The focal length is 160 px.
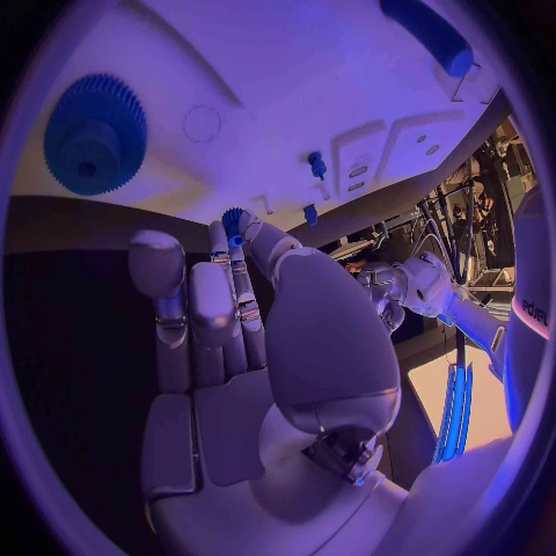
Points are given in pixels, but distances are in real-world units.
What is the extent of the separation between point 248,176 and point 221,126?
0.171ft

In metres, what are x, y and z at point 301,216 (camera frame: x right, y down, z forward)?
(0.048, -0.084, 0.255)

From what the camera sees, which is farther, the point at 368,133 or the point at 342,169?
the point at 342,169

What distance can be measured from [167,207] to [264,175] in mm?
93

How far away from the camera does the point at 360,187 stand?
7.55 inches

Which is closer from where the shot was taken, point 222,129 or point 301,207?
point 222,129

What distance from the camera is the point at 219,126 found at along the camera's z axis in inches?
2.88

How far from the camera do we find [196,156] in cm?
8.6

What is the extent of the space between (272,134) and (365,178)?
0.150m

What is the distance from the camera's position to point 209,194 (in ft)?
0.413

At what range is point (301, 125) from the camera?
0.089m

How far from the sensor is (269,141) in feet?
0.318

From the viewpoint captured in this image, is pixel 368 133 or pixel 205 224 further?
pixel 205 224

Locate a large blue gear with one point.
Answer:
(95,132)

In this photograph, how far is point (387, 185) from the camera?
22.1 cm

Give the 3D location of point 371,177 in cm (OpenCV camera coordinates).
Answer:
(13.5, -11.1, 17.4)

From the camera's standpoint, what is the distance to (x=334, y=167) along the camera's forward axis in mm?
145

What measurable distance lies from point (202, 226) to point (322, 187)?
15.5 cm

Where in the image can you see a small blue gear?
(236, 221)
